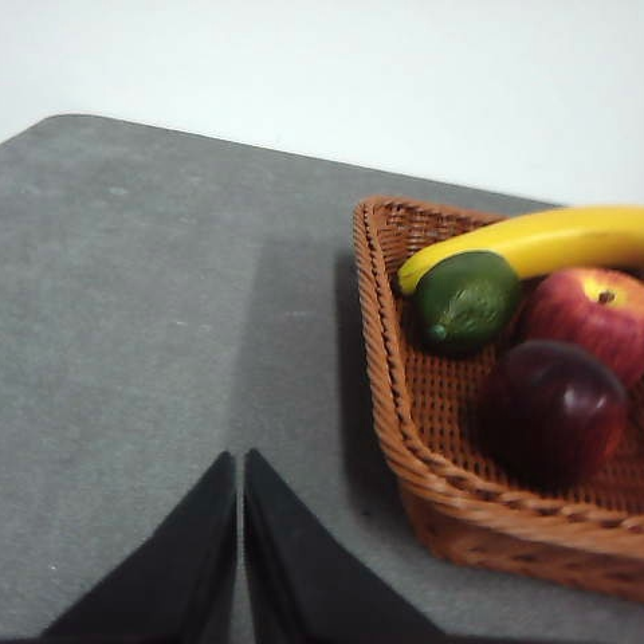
Would it be wrong to deny that the red-and-yellow apple at column 601, row 309 is to the left of the green avocado at column 467, row 295, from the camera's perspective?

no

Which side of the red-and-yellow apple at column 601, row 309, left or right, should a spoon go if it must sit between the red-and-yellow apple at column 601, row 309 and the green avocado at column 467, row 295 in the picture?

left

